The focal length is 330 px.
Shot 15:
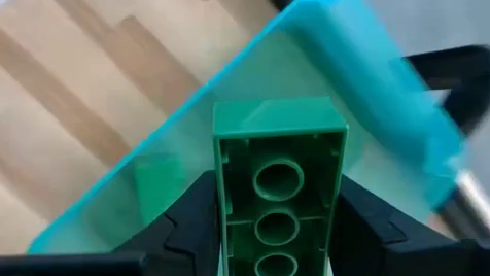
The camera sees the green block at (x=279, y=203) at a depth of 3.5 inches.
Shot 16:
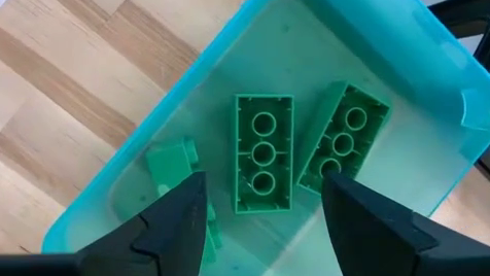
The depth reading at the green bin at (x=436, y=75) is 6.9 inches.
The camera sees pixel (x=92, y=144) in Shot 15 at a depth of 7.4 inches.
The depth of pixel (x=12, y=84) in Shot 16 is 6.9 inches.
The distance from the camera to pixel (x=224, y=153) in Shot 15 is 3.2 inches.
